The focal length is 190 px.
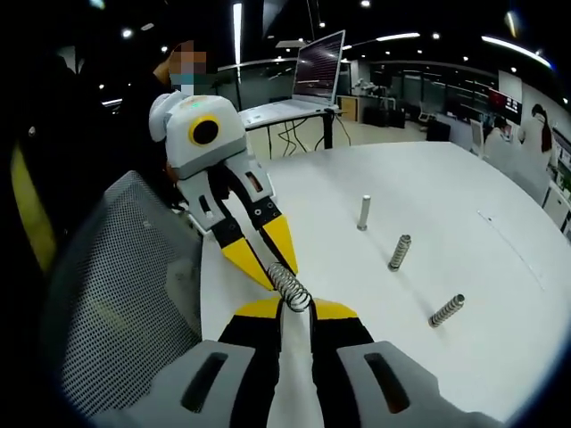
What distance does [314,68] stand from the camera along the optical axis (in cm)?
47.7

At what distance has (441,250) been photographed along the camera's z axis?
0.760ft

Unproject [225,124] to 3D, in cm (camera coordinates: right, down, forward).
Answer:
(-5.7, -8.0, 13.9)

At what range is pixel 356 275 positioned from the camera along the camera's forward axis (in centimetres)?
22.7

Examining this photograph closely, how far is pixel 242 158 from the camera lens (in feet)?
0.584

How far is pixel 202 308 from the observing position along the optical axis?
205 millimetres

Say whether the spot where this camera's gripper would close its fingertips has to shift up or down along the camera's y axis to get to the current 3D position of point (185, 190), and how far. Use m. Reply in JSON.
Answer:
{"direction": "up", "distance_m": 0.088}

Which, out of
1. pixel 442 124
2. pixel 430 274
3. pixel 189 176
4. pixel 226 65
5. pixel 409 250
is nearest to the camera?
pixel 189 176

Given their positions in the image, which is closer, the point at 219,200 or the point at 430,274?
the point at 219,200

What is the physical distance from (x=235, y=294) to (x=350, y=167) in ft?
1.363

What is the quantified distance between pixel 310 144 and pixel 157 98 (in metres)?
3.131

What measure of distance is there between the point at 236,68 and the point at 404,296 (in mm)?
6009

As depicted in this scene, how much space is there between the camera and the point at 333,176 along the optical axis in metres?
0.437

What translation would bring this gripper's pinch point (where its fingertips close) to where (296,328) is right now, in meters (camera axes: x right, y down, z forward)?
(0.001, 0.058, 0.056)

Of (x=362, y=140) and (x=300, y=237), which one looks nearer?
(x=300, y=237)

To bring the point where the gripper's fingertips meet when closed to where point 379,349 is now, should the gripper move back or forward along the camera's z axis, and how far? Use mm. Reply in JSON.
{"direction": "back", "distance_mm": 74}

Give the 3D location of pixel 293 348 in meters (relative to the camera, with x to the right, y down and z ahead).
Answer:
(0.001, 0.135, 0.163)

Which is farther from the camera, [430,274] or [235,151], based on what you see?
[430,274]

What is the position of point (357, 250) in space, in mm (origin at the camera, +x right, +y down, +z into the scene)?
(94, 46, 259)

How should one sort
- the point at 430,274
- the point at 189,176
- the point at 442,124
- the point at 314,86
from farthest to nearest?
the point at 442,124 → the point at 314,86 → the point at 430,274 → the point at 189,176

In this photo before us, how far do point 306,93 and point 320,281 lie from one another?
2.014 ft

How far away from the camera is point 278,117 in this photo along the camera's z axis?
432 millimetres

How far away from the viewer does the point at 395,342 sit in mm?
148

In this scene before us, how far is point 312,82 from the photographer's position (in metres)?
0.503

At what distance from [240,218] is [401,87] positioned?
546.4 cm

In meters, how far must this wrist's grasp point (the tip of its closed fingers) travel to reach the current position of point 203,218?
0.102

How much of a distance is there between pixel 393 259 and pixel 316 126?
4.525 metres
